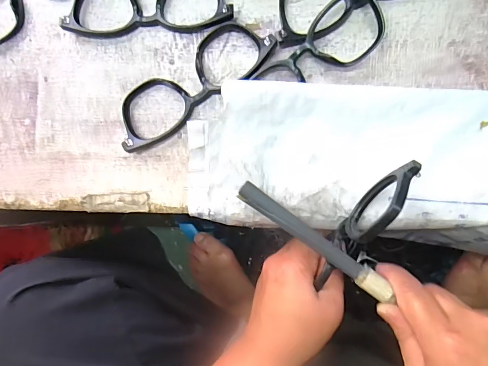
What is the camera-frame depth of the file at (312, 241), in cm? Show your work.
Edges: (242, 186), (396, 301)
Physical size across the view: about 13.6 cm
Size in pixels = sqrt((396 - 242)^2 + (301 - 186)^2) = 192 px
Focal length: about 370 px
Distance = focal length * physical size / size in pixels = 370 * 13.6 / 192 = 26.2 cm
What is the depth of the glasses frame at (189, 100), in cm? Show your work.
Edges: (122, 146), (274, 35)
Physical size across the view: about 14.8 cm
Size in pixels = sqrt((274 - 122)^2 + (146 - 35)^2) = 188 px
Distance = focal length * physical size / size in pixels = 370 * 14.8 / 188 = 29.1 cm
